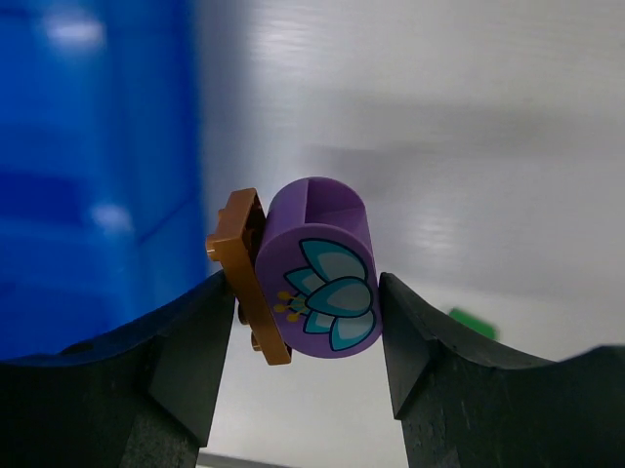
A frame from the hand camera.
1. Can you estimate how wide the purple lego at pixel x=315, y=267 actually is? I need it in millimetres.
37 mm wide.
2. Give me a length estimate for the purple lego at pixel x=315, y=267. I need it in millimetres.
I'd put the purple lego at pixel x=315, y=267 at 65 mm.
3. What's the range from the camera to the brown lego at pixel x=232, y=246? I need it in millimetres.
117 mm, roughly.
